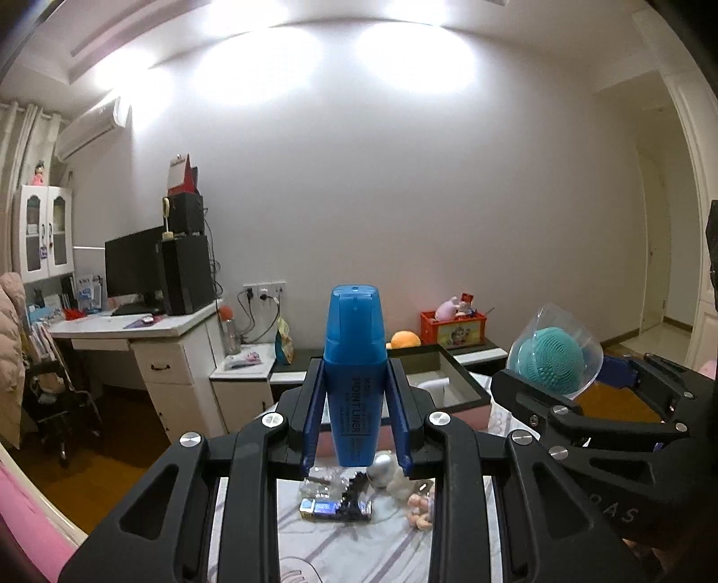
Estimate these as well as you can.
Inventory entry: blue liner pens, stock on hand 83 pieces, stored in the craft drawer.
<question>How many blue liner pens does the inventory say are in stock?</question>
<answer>The inventory lists 83 pieces in stock.</answer>
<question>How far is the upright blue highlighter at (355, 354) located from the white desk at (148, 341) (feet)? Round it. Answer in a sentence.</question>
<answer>The Euclidean distance from the upright blue highlighter at (355, 354) to the white desk at (148, 341) measures 4 feet.</answer>
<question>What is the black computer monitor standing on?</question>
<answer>The monitor is standing on the white desk.</answer>
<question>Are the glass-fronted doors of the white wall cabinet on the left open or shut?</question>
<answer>Shut</answer>
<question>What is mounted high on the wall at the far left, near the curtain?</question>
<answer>An air conditioner</answer>
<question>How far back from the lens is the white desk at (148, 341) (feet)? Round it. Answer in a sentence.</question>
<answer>The white desk at (148, 341) appears at a camera distance of 3 feet.</answer>
